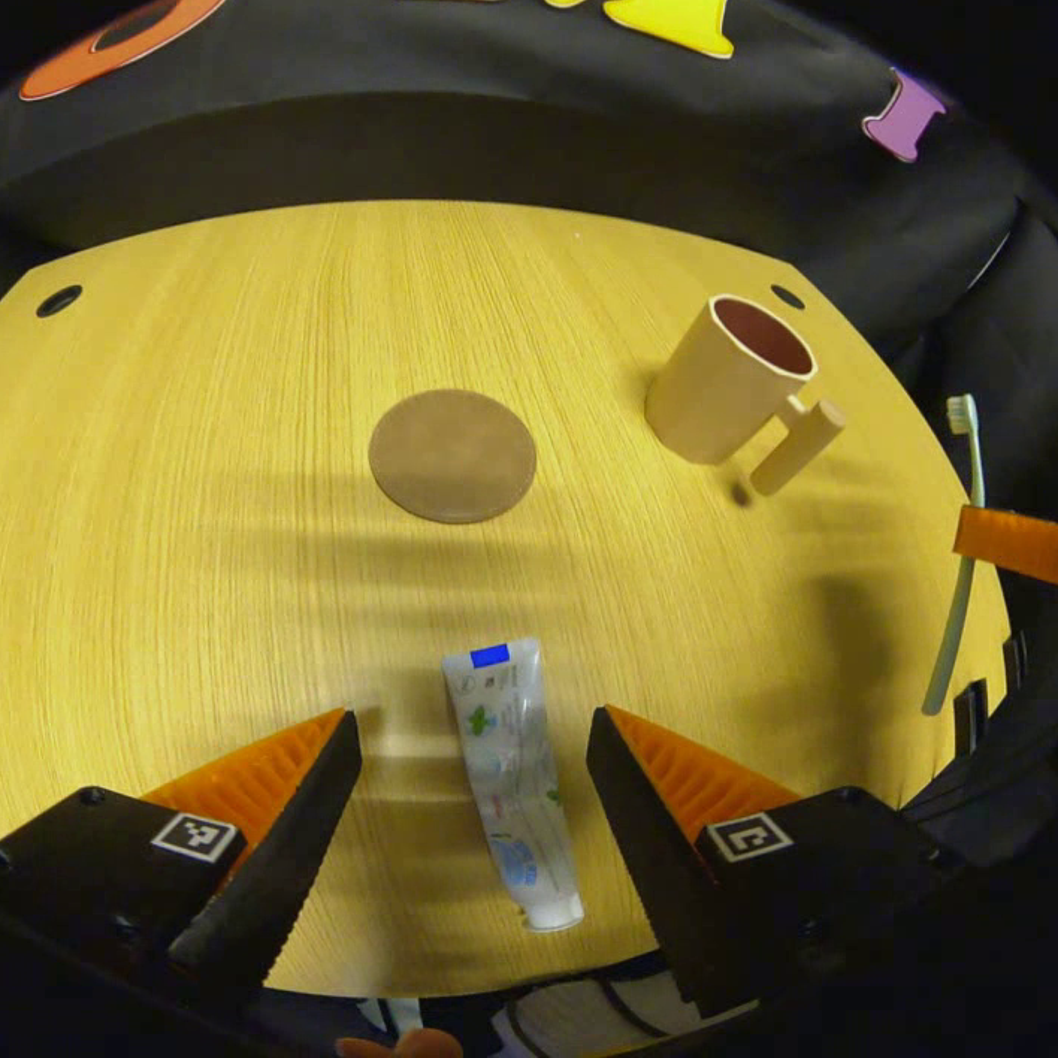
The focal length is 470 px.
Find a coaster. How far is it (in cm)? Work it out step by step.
Position in the image: (453, 456)
Endpoints: (368, 456), (537, 456)
Size in the image = 537 - 368 = 169 px
Physical size ≈ 8.9 cm
Distance from the camera = focal length · physical size / size in the image = 470 · 8.9 / 169 = 24.8 cm
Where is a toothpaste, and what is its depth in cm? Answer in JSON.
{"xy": [510, 782], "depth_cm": 16.9}
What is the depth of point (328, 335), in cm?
27.6
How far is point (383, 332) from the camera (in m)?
0.28
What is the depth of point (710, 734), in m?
0.20
